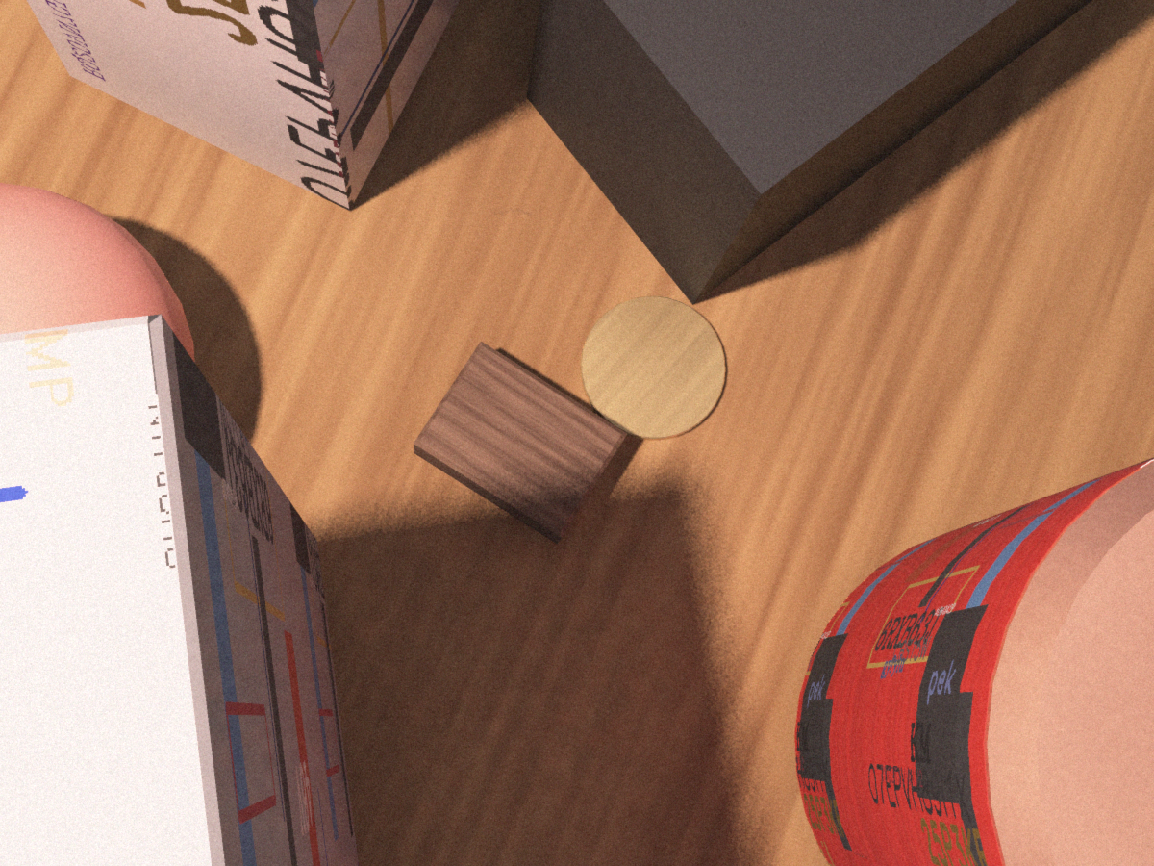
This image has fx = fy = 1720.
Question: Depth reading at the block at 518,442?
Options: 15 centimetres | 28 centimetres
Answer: 28 centimetres

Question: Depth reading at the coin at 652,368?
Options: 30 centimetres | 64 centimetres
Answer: 30 centimetres

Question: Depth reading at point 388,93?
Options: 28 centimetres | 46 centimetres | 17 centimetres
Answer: 28 centimetres

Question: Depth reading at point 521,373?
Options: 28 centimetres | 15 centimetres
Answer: 28 centimetres

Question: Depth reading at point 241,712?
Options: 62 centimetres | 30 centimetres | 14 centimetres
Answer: 14 centimetres

